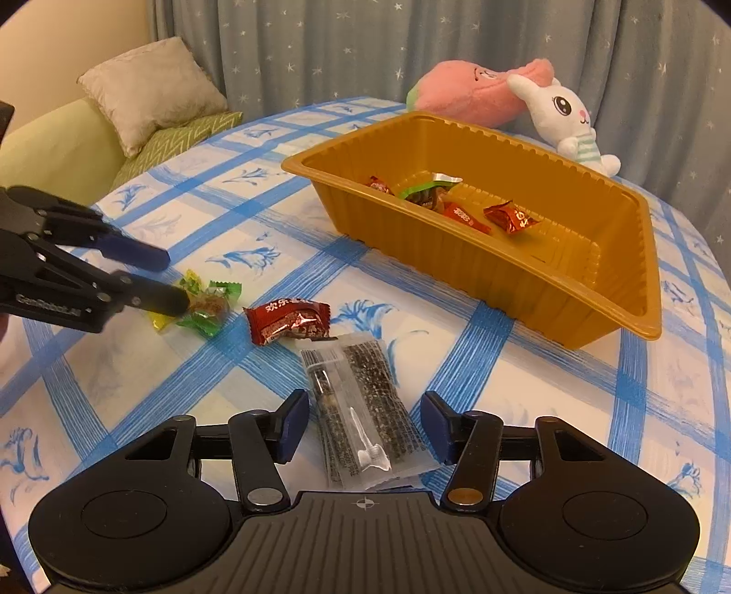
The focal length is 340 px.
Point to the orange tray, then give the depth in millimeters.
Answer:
(539, 293), 178 millimeters

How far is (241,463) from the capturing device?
67mm

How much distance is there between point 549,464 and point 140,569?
0.08 m

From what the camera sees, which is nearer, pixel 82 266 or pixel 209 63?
pixel 82 266

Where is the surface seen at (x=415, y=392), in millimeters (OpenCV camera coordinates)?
(27, 41, 178)

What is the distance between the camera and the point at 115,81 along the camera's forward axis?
0.67m

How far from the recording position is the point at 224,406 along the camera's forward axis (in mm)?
165

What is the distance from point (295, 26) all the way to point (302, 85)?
18.8 centimetres

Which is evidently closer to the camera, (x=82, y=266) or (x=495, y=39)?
(x=82, y=266)

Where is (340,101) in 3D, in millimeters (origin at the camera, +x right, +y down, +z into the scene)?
(-52, -472, 645)

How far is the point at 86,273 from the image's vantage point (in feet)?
0.41

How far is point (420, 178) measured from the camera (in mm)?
350

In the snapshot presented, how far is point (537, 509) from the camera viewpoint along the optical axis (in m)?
0.05

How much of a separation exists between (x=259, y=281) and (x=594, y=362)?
240 millimetres

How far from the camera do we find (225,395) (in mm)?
170

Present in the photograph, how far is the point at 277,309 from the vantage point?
194mm

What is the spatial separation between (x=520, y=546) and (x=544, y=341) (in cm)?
18.9

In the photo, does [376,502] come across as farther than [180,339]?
No
